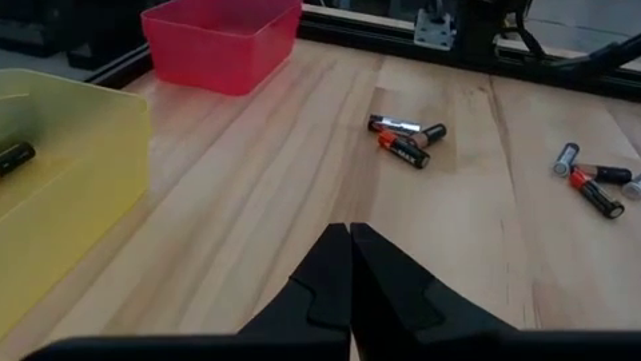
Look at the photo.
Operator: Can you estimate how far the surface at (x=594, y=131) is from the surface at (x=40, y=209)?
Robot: 20.3 inches
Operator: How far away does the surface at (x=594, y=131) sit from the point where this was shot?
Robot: 18.7 inches
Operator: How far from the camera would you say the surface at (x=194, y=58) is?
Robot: 17.0 inches
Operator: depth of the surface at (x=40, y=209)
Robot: 8.1 inches
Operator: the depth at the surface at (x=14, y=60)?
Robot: 90.4 inches
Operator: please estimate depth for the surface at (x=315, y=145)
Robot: 15.4 inches
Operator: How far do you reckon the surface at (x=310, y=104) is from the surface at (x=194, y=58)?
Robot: 5.0 inches
